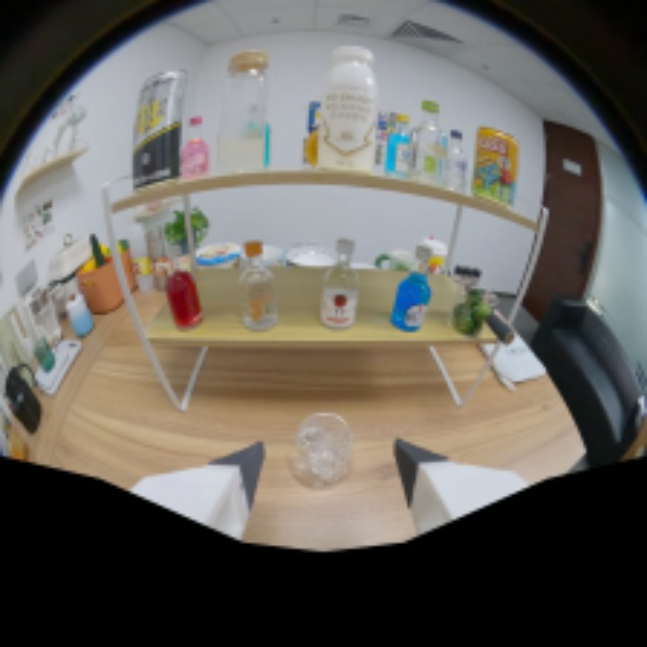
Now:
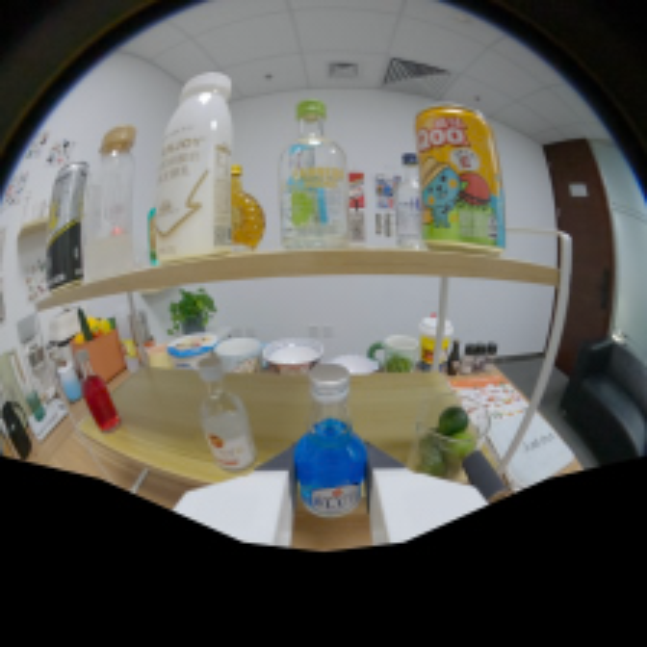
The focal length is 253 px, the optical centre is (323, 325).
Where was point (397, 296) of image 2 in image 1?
[382, 219]
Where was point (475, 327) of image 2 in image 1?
[453, 258]
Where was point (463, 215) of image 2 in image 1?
[498, 187]
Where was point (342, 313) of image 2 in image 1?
[328, 231]
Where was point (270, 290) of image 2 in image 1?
[258, 207]
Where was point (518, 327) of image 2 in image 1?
[494, 266]
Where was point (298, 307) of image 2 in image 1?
[286, 224]
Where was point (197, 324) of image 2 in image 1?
[192, 242]
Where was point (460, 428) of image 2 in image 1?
[479, 301]
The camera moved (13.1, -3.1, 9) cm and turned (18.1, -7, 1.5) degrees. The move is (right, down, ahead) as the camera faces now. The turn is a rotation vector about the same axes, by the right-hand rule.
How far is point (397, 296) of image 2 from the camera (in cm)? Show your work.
Match in image 1: (382, 219)
Lens distortion: too large to triangulate
Depth ≈ 197.4 cm
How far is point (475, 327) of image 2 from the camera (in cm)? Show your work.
Match in image 1: (453, 258)
Lens distortion: too large to triangulate
Depth ≈ 202.5 cm
